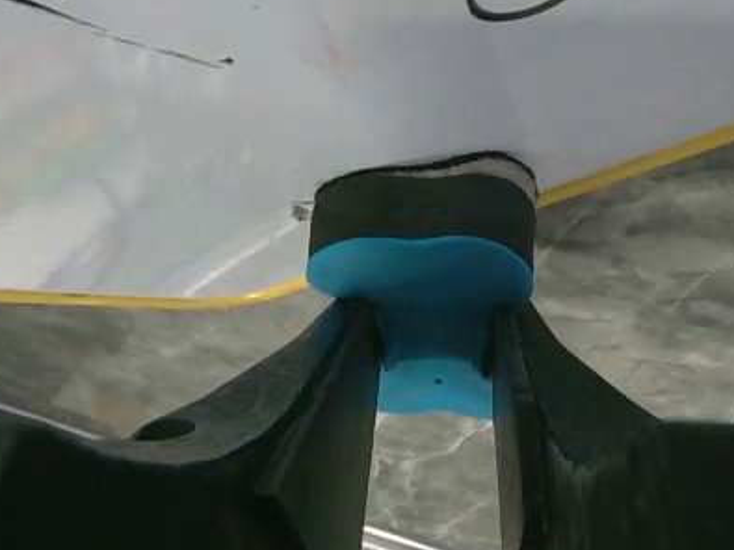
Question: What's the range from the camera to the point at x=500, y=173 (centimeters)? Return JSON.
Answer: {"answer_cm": 11.9}

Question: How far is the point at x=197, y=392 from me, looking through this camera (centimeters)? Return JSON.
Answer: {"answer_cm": 31.8}

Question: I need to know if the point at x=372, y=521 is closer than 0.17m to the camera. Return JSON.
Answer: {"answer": false}

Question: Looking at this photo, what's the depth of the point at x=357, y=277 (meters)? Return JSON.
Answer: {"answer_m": 0.126}

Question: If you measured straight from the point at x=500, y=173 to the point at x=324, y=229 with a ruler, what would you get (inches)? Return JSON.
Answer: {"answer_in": 1.2}

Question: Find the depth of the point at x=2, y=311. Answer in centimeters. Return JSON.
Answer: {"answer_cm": 32.8}

